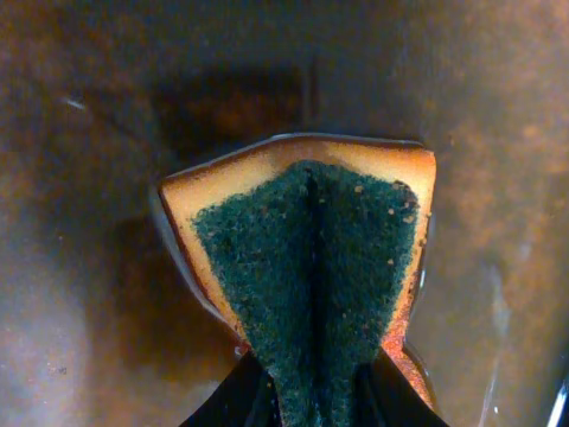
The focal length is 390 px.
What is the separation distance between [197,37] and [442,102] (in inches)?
2.30

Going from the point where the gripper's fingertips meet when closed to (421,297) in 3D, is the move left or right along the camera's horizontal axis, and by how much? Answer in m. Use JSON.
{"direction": "right", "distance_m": 0.031}

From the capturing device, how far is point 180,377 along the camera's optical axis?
0.325 feet

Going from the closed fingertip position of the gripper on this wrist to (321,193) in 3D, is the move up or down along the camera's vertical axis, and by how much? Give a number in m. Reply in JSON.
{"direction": "up", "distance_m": 0.038}

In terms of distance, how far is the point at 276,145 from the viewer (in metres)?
0.08

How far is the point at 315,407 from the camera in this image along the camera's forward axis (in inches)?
3.17

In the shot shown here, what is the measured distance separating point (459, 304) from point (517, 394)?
0.04m

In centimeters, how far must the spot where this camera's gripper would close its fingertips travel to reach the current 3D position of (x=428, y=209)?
4.6

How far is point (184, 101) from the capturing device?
8.4 cm

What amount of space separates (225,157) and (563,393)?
0.427 feet

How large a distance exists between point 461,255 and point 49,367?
0.11 meters

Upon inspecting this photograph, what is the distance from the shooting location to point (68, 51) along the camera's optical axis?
3.13 inches

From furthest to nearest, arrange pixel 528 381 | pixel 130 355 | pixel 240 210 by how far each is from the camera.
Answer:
pixel 528 381
pixel 130 355
pixel 240 210

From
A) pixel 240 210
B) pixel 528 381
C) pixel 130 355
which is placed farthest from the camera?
pixel 528 381

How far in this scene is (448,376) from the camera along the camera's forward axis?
112 millimetres

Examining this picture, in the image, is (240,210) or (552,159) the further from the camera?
(552,159)

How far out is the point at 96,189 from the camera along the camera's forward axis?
0.284 ft

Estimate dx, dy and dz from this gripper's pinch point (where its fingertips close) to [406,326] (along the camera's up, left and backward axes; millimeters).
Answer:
(2, -27, -10)

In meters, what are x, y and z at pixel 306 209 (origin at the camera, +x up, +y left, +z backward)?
(0.001, -0.005, -0.077)

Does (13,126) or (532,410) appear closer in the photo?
(13,126)

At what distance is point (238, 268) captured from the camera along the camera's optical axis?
0.243ft

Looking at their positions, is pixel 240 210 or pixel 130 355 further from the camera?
pixel 130 355

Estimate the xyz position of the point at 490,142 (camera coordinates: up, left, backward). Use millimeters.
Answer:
(18, -53, -95)

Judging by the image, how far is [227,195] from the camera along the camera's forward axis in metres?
0.08

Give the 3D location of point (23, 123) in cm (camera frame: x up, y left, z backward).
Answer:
(1.8, 5.3, -8.2)

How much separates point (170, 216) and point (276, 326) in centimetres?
3.3

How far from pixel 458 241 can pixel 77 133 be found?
0.311 feet
